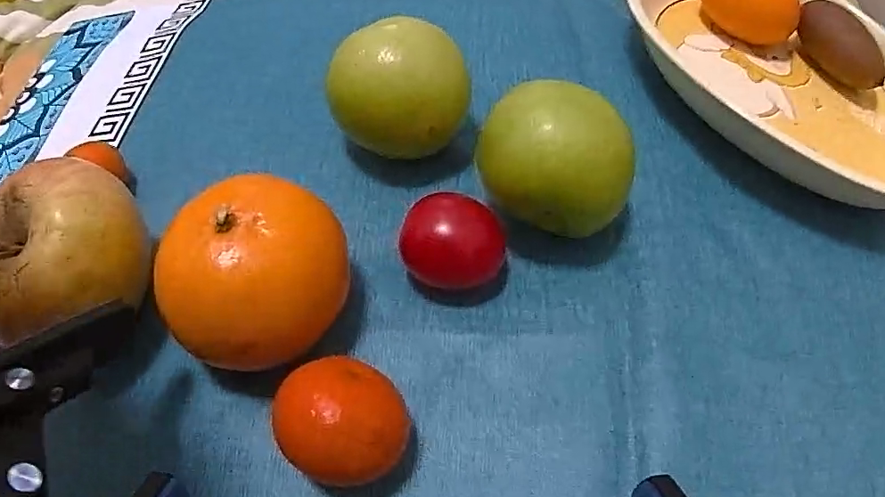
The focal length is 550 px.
> Is it untrue that the apple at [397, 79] is not left of the orange at [249, 264]?
no
> Does the orange at [249, 264] come after or before the image centre in a right-to-left scan?
after
> If someone accidentally deleted half the image and the part of the plate at [843, 128] vanished, which half went, right or left?
right
> To bring the kiwi toward the apple, should the gripper drag it leftward in the image?
yes
